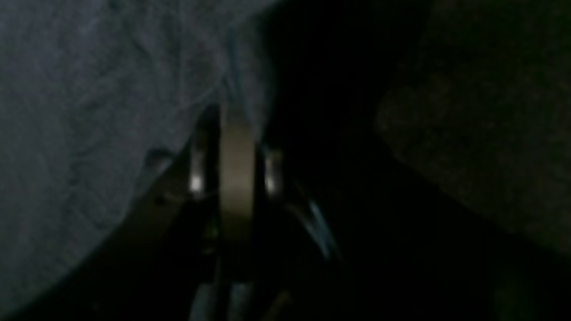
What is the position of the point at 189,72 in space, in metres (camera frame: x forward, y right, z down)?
(0.130, -0.031, -0.028)

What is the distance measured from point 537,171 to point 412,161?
0.023m

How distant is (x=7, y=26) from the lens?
190 mm

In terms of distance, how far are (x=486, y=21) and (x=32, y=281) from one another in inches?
9.00

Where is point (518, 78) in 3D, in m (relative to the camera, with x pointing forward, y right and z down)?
(0.086, 0.045, -0.016)

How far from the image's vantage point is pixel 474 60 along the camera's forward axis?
89 millimetres

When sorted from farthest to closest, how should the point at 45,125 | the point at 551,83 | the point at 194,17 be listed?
the point at 45,125 > the point at 194,17 > the point at 551,83

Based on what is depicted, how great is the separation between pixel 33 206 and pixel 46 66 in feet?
0.234

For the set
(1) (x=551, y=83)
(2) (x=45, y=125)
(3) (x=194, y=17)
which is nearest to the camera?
(1) (x=551, y=83)

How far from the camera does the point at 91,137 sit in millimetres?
163

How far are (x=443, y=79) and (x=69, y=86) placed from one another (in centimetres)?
14.7

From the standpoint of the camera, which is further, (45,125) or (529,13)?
(45,125)

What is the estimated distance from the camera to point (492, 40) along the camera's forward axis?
0.286 ft

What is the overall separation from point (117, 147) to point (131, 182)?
15 millimetres

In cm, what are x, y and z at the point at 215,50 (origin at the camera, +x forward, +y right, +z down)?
(12.1, -2.1, -3.3)

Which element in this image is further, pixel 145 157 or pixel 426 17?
pixel 145 157

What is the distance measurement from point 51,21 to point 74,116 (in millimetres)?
43

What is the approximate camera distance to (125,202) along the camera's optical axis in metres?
0.157

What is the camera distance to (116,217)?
0.160 m

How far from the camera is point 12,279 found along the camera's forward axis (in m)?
0.216

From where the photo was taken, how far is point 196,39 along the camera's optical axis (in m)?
0.126

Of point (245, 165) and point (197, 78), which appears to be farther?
point (197, 78)

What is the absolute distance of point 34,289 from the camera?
202 mm
